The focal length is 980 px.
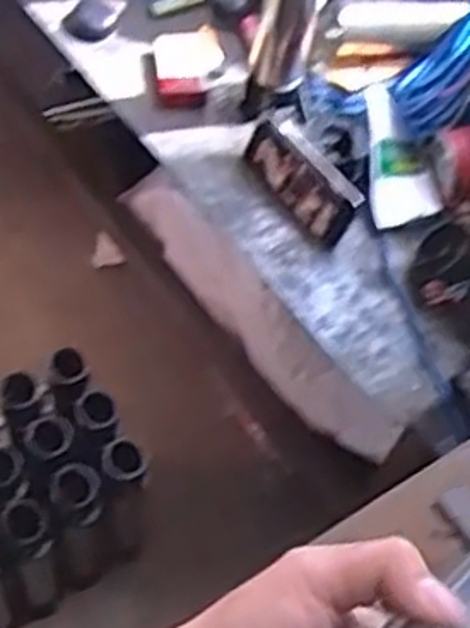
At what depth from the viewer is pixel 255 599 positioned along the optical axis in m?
0.341

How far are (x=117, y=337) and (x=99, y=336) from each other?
31 millimetres

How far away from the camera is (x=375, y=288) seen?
1.113 m

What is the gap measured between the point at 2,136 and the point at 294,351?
0.843 meters

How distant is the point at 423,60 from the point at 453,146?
117 millimetres

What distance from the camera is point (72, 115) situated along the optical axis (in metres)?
1.900

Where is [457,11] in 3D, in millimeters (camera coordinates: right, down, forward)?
(258, -355, 1194)

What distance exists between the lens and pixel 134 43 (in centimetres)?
123.5

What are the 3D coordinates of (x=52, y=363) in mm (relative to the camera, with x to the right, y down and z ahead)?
(-243, 66, 1287)

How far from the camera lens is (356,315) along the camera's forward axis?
1.092 meters

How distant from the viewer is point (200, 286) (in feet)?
5.173

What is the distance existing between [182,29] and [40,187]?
0.625 meters

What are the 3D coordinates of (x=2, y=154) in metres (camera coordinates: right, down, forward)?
(-0.448, -0.307, 1.865)

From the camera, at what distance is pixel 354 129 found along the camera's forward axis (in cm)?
112.3

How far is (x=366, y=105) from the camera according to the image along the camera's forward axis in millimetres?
1163

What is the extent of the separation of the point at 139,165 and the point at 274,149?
672 millimetres

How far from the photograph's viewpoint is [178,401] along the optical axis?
167.3 cm

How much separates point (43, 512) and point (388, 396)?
45.2cm
